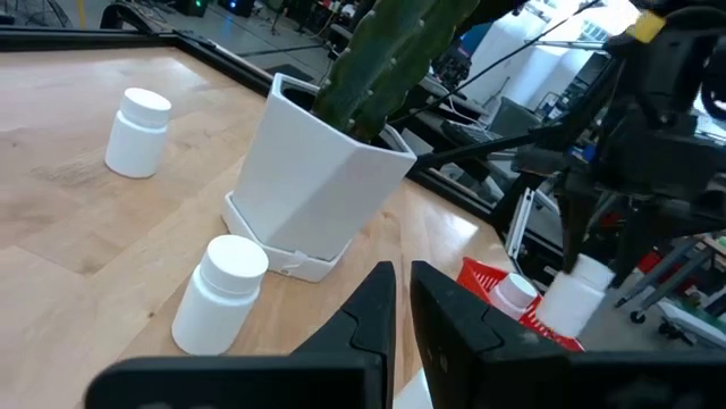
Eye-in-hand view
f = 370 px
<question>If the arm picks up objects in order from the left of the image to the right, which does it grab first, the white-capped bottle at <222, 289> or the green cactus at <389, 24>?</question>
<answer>the white-capped bottle</answer>
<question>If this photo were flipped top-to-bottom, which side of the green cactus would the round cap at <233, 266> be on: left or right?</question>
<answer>left</answer>
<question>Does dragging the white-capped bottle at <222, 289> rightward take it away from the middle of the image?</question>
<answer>no</answer>
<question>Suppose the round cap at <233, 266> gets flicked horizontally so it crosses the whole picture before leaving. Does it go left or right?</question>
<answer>right</answer>
